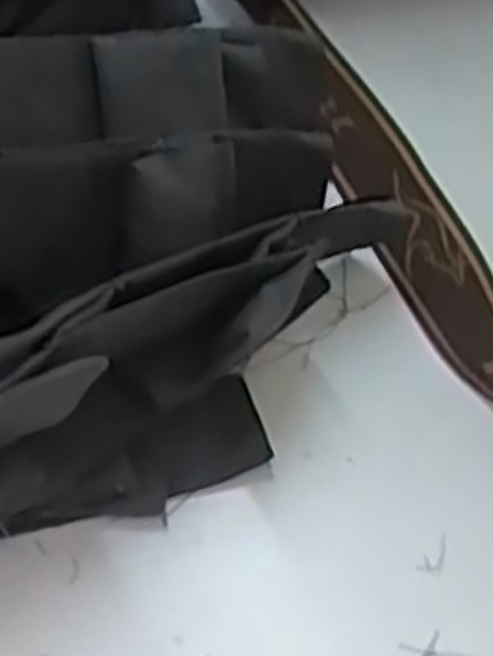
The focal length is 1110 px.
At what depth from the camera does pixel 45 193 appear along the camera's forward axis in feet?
1.20

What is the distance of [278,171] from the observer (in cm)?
42.4

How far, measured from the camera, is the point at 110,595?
14.51 inches

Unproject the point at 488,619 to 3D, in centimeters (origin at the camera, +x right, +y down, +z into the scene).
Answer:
(7.9, 9.5, 36.3)

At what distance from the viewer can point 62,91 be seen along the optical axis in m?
0.39

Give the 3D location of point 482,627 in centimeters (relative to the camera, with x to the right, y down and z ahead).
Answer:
(7.7, 9.7, 36.1)

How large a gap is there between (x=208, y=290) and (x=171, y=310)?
15 mm

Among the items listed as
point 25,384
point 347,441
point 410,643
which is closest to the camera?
point 25,384

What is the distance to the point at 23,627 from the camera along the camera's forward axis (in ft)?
1.19

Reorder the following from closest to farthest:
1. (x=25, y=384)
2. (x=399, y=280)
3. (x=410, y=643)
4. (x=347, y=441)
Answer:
(x=25, y=384) → (x=410, y=643) → (x=347, y=441) → (x=399, y=280)

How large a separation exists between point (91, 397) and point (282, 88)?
0.537ft

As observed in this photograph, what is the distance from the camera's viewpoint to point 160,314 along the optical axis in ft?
1.18

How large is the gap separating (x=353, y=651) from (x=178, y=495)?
81 mm

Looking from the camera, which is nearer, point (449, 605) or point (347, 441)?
point (449, 605)

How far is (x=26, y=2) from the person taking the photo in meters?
0.41

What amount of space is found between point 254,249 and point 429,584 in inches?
4.99

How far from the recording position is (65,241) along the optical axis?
37.2 cm

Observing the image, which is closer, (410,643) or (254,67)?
(410,643)

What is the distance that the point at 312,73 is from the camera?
461 millimetres

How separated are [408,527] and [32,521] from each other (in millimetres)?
129

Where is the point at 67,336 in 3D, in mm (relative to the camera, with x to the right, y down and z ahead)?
(-54, 2, 332)

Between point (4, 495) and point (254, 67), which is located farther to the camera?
point (254, 67)
